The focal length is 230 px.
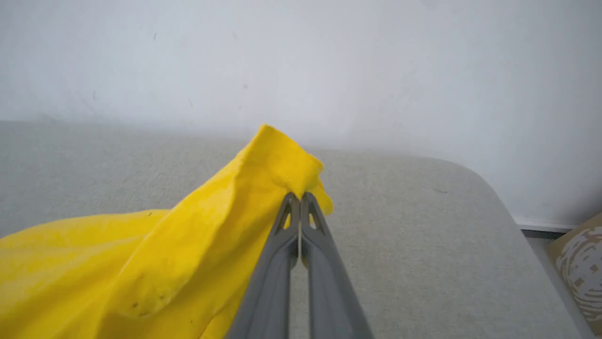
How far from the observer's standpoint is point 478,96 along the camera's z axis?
0.406m

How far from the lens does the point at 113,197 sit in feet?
0.925

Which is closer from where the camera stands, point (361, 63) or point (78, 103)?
point (361, 63)

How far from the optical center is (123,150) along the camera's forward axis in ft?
1.171

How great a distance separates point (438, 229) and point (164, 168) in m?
0.375

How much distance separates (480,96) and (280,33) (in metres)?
0.367

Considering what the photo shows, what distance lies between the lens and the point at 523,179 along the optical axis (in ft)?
1.749

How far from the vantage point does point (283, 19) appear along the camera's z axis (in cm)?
35.5

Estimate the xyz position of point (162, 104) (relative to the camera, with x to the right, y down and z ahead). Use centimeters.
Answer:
(-29.6, -13.5, 49.8)

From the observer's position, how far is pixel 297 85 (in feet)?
1.415

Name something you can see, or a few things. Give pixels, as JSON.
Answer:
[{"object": "patterned brown box", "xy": [580, 263]}, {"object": "garment", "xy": [197, 226]}]

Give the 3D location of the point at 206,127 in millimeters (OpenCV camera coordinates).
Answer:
(-209, -91, 526)

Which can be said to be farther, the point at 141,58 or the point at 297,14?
the point at 141,58

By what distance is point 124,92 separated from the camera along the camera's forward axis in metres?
0.485

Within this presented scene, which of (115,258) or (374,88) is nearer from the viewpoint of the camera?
(115,258)

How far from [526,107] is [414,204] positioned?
0.321 m

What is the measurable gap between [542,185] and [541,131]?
0.190 meters

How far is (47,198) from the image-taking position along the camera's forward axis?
10.76 inches
